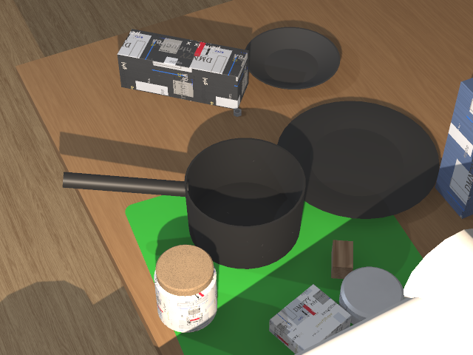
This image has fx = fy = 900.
The distance between the lens and the spot at [391, 215] is four feet.
The distance between the lens and the spot at [279, 68] is five feet.
The distance between the lens and the jar @ [185, 288] is four feet.
Comparing the box @ [309, 320] and the plate @ [361, 159], the more distant object is the plate.
The distance separating the plate @ [361, 159] and the box @ [309, 320] is roughly one foot.
Of the spot at [103, 18] and the block @ [341, 259], the one in front from the camera's view is the block @ [341, 259].
